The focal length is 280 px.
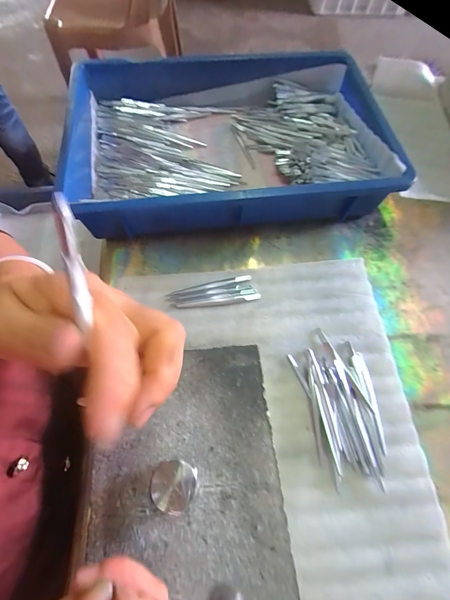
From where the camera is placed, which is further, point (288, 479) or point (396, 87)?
point (396, 87)

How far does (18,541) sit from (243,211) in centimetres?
36.1

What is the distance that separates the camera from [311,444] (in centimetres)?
28.3

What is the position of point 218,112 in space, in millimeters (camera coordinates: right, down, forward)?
(-12, -321, 477)

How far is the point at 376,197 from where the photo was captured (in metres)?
0.355

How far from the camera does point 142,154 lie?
415 millimetres

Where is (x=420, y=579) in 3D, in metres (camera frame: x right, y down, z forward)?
(0.171, 0.244, 0.242)

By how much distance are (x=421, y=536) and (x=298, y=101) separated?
0.577 m

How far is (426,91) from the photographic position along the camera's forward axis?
0.516m

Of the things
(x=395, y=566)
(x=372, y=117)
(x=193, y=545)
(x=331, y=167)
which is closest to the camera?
(x=193, y=545)

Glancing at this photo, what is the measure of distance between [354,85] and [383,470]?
51.7 cm

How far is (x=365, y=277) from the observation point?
1.190 ft

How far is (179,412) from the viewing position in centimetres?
24.3

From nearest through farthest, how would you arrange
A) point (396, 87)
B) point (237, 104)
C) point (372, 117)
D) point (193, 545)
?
point (193, 545), point (372, 117), point (237, 104), point (396, 87)

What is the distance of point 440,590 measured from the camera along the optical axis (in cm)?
23.9

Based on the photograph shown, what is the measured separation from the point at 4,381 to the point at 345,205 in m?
0.402

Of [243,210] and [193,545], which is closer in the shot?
[193,545]

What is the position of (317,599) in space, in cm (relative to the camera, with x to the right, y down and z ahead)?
(7.9, 25.5, 23.7)

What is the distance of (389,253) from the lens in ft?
1.266

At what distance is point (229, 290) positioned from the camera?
349 mm

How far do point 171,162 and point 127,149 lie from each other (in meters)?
0.073

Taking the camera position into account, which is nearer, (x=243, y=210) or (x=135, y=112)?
(x=243, y=210)

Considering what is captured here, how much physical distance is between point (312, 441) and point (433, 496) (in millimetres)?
117
